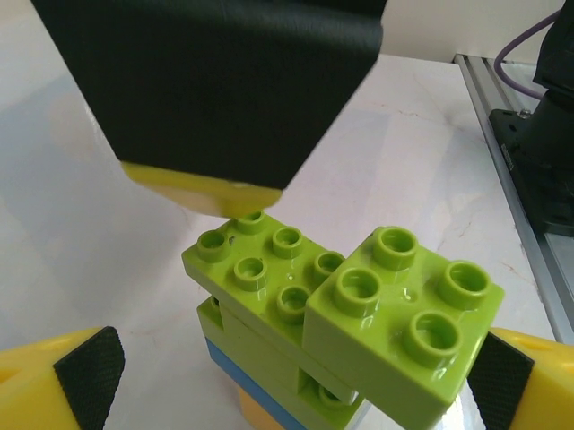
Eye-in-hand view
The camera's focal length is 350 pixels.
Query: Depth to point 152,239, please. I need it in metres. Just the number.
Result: 0.249
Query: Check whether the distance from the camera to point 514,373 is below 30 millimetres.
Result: No
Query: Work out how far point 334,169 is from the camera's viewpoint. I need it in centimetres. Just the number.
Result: 32.2
